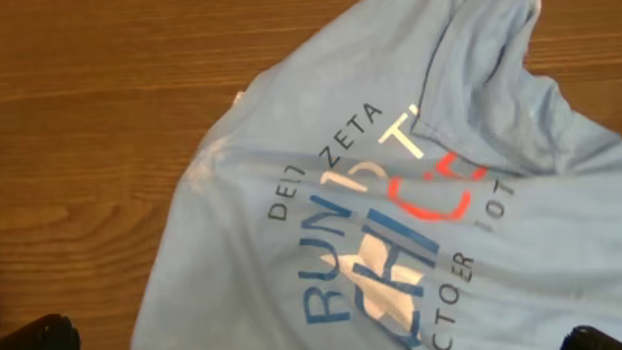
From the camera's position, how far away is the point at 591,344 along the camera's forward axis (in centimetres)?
8.5

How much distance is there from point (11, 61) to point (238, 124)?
0.641 feet

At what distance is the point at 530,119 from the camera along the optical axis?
1.179 feet

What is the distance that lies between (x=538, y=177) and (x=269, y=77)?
207 mm

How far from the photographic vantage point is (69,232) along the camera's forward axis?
381 mm

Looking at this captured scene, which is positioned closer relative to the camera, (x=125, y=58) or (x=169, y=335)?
(x=169, y=335)

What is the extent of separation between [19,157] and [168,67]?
0.132m

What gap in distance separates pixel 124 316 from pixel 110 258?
0.141ft

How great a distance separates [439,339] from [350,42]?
221mm

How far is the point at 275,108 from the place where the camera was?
14.80 inches

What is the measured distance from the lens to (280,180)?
0.366m

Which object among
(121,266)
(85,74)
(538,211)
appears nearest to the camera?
(538,211)

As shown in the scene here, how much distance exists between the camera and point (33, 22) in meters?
0.411

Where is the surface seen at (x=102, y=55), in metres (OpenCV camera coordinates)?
(-0.165, -0.095, 0.403)

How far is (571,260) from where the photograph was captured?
345 millimetres

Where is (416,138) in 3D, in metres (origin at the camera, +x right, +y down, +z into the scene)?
(0.078, -0.027, 0.371)

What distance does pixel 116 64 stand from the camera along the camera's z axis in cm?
40.2

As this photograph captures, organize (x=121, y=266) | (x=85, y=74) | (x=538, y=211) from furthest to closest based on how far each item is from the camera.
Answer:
(x=85, y=74) > (x=121, y=266) > (x=538, y=211)

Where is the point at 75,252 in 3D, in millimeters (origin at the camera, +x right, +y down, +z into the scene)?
(-173, 57, 378)

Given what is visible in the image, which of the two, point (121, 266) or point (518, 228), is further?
point (121, 266)

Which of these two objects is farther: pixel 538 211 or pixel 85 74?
pixel 85 74

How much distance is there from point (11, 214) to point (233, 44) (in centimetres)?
21.2

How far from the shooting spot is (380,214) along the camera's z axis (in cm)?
36.0
